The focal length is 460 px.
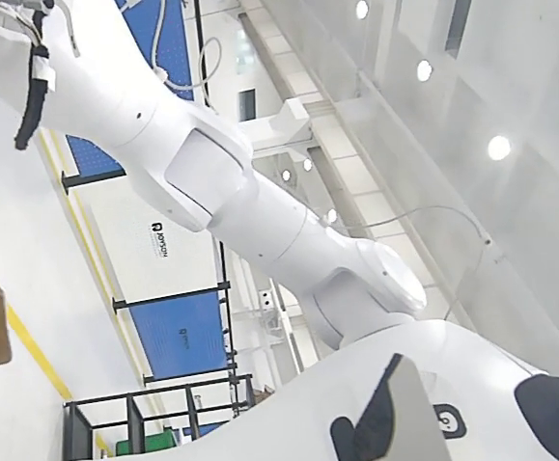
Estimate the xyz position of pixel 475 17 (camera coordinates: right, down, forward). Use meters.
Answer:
(1.535, -1.682, 4.609)

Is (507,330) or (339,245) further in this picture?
(507,330)

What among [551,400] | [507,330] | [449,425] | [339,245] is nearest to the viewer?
[449,425]

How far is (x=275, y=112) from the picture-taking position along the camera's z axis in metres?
6.524

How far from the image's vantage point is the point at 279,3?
678.1 cm

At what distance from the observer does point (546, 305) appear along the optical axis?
4.322 meters

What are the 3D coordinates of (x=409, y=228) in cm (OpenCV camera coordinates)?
(136.3, 0.5, 559.9)

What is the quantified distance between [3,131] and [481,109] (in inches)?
153.21

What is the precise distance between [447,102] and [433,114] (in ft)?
0.625

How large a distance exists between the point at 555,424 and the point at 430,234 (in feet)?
16.814

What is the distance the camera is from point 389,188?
5.856 m

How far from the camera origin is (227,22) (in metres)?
6.420

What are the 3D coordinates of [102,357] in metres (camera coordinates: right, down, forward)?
(-1.349, 0.961, 3.377)

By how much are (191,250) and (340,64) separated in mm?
3357

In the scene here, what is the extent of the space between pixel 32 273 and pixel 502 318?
157.51 inches

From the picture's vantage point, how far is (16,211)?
7.679 feet

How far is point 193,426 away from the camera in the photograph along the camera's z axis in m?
2.433

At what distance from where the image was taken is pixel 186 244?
3888 millimetres

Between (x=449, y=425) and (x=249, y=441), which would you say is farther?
(x=249, y=441)

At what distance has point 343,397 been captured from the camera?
44.2 centimetres

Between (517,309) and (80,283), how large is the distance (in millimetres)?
3650

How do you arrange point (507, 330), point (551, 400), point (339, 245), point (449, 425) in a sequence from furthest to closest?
point (507, 330) → point (339, 245) → point (551, 400) → point (449, 425)
